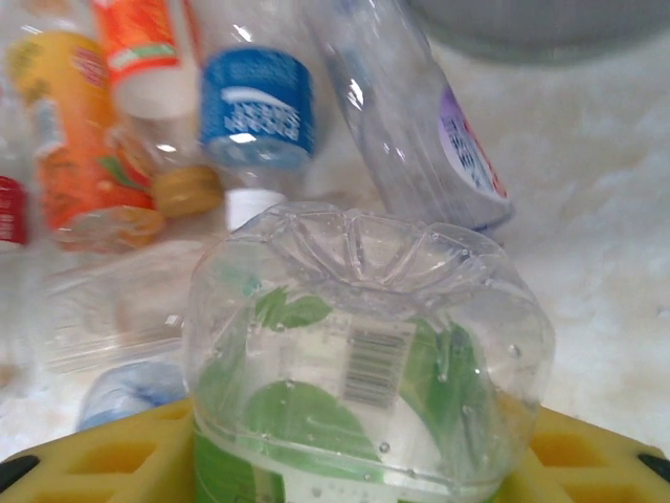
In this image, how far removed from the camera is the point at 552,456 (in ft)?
0.234

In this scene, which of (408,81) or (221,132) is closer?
(221,132)

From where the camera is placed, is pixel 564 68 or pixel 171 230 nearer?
pixel 564 68

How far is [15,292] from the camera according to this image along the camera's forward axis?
0.989ft

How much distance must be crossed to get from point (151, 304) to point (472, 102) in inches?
9.25

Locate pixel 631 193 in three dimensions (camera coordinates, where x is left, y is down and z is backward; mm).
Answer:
(-149, -32, -205)

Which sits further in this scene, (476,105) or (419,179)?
(476,105)

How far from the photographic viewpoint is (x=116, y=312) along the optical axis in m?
0.277

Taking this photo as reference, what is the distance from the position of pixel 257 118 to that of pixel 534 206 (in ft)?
0.490

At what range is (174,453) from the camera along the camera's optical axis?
0.065 metres

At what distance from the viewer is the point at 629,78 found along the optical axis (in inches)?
8.31

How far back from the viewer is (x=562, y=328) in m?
0.207

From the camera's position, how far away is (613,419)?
197 millimetres

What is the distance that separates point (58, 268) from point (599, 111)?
358mm

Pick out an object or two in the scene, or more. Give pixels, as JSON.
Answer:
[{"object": "clear green-labelled plastic bottle", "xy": [365, 335]}]

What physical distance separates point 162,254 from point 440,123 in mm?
193

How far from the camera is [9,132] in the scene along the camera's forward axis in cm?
31.0

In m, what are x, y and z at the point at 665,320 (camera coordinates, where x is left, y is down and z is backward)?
(-0.159, 0.031, -0.196)
